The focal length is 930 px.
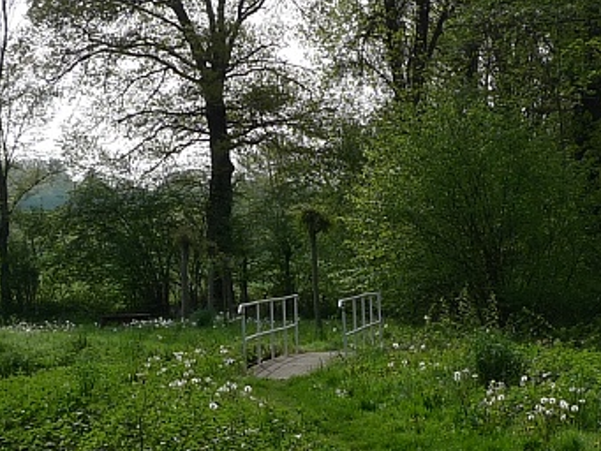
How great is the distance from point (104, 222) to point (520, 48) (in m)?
14.5

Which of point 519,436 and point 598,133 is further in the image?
point 598,133

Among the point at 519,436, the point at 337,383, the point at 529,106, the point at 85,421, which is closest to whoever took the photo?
the point at 519,436

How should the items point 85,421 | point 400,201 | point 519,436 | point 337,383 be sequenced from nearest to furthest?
point 519,436, point 85,421, point 337,383, point 400,201

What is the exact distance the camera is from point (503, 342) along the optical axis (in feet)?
35.8

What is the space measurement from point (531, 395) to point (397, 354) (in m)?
4.12

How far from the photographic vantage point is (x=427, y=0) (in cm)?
2597

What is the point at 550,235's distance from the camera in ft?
60.7

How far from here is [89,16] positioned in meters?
26.1

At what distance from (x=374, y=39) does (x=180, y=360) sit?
15.0 metres

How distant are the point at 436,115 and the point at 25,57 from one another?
45.4 ft

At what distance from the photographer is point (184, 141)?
2795cm

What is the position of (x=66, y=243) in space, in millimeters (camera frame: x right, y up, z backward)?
(-7777, -626, -31549)

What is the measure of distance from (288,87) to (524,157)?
1002 centimetres

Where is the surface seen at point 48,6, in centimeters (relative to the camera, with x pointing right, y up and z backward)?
(-689, 602, -2615)

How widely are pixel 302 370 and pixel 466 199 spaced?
19.7ft

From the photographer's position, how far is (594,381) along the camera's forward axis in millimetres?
9520

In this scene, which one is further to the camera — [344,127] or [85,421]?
[344,127]

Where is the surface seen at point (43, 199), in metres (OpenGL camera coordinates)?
(-9.68, 0.95, -35.84)

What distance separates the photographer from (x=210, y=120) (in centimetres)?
2756

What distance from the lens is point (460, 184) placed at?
1810 centimetres

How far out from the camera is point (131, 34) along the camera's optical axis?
26.8 meters

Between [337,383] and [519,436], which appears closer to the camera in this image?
[519,436]
